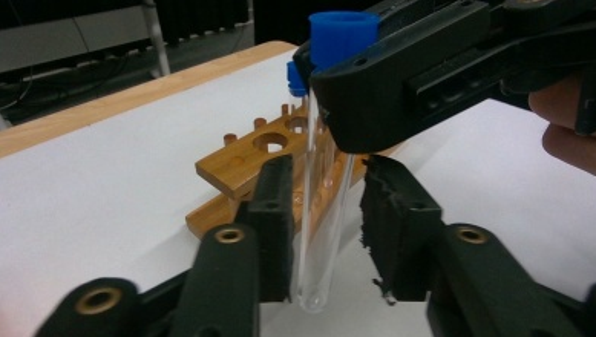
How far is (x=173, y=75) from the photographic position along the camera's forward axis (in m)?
0.53

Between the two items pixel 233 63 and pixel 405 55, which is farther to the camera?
pixel 233 63

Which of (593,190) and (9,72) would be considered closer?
(593,190)

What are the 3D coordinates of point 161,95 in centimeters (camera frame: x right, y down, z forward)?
(-19.4, -10.4, 47.5)

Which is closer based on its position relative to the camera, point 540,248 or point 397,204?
point 397,204

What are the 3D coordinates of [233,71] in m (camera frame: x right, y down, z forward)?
(-0.105, -0.159, 0.546)

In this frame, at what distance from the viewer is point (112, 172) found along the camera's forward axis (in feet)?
1.03

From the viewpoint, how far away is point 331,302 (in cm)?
22.2

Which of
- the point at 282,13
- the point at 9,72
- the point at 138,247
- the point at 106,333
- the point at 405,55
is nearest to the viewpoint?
the point at 106,333

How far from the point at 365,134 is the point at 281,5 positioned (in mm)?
1413

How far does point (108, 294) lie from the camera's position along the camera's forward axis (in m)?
0.06

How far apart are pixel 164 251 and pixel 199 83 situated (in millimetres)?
329

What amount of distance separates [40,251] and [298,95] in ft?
0.73

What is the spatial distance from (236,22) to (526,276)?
2775 millimetres

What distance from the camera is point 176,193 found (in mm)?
297

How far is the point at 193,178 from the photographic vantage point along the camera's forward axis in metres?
0.31

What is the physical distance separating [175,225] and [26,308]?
0.340 feet

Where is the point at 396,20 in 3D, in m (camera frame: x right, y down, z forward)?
(0.027, -0.041, 0.092)

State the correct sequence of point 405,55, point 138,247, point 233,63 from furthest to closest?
point 233,63 → point 138,247 → point 405,55

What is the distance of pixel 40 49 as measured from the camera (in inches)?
55.26

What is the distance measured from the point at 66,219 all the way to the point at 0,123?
4.993ft

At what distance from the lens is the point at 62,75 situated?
6.085 feet

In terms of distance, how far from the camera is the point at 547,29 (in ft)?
0.23
